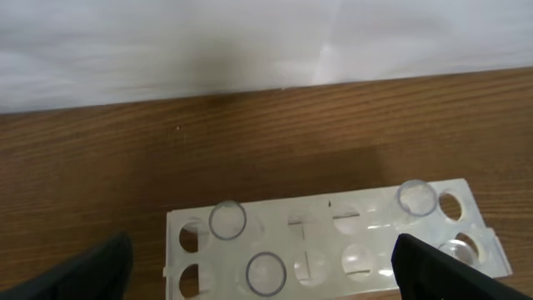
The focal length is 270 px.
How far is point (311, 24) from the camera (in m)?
0.229
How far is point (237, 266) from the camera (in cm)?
14.7
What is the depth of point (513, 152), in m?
0.271
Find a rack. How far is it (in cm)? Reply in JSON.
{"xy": [334, 242], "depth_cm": 15.1}
